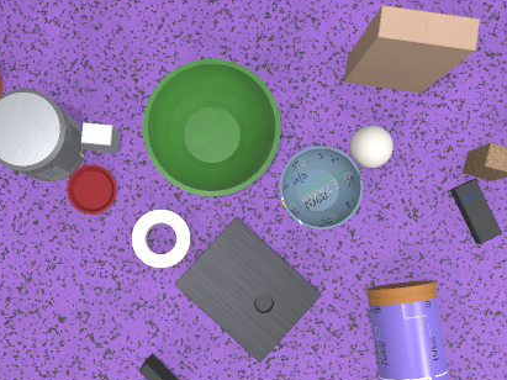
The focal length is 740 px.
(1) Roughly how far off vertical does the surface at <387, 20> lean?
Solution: approx. 88°
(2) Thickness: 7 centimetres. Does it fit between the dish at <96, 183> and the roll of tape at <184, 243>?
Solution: no
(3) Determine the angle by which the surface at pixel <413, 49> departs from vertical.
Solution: approx. 0°
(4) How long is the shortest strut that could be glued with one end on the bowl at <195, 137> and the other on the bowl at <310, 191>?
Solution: approx. 2 centimetres
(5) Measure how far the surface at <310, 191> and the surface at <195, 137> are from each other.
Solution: approx. 13 centimetres
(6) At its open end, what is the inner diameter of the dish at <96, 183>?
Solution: approx. 5 centimetres
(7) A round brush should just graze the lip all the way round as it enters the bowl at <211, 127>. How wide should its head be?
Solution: approx. 12 centimetres
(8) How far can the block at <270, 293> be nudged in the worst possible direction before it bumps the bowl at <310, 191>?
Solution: approx. 4 centimetres
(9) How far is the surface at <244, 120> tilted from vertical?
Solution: approx. 50°
